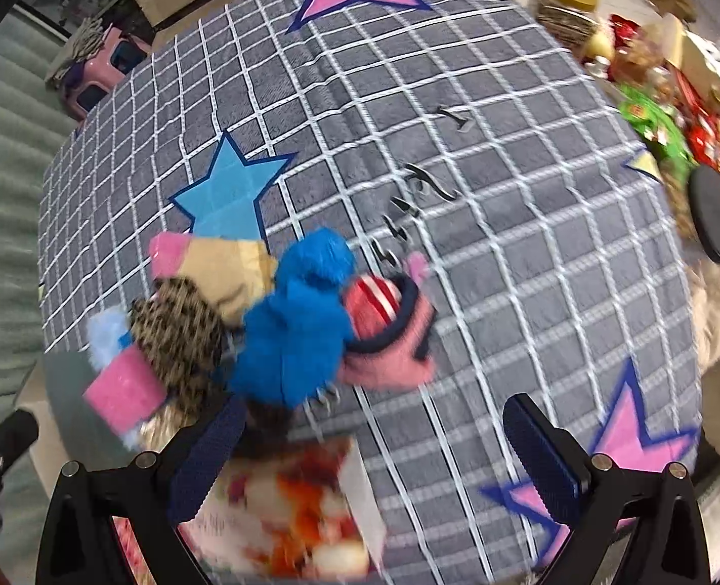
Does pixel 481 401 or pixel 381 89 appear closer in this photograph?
pixel 481 401

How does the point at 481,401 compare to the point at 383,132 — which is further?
the point at 383,132

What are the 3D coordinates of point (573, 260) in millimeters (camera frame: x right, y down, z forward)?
(158, -25, 192)

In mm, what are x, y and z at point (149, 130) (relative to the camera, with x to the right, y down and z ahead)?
(-258, -199, 279)

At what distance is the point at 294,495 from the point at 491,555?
0.595 ft

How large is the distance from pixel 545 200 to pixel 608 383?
0.152 m

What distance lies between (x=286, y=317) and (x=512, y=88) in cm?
26.0

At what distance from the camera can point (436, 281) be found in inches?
8.25

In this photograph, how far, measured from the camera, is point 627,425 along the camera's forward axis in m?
0.170

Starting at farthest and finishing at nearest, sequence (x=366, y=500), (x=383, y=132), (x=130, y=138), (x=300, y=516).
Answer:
(x=130, y=138)
(x=383, y=132)
(x=366, y=500)
(x=300, y=516)

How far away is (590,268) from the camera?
0.189 metres

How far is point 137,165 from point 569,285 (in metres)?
0.450

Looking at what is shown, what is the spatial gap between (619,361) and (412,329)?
17.5cm

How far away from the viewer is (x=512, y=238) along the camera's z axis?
20.2 cm

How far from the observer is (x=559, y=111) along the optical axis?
0.196 metres

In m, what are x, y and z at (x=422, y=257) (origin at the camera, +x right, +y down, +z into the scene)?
(0.043, -0.024, 0.212)

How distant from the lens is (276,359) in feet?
0.498

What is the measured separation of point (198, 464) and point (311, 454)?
0.459 feet

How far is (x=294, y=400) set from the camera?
15.7 cm

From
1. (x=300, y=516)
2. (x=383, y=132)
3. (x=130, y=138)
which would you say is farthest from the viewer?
(x=130, y=138)

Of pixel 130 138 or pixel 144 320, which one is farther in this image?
pixel 130 138

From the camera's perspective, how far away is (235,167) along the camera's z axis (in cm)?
24.8

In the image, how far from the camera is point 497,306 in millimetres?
202
